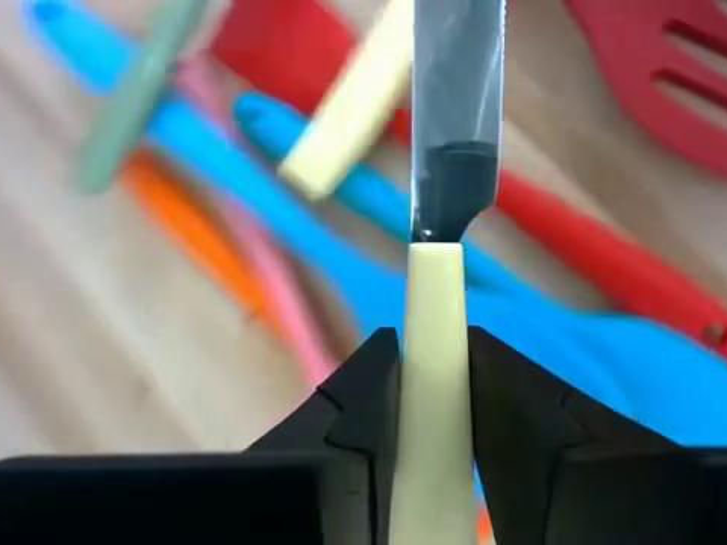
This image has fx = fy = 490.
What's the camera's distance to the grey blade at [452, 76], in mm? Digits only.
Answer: 96
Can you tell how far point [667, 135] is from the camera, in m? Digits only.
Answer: 0.128
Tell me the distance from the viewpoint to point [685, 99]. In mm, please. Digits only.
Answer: 131
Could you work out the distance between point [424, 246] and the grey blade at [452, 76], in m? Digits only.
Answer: 0.034
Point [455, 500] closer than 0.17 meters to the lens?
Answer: Yes.
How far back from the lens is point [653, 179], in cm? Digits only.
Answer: 13.9
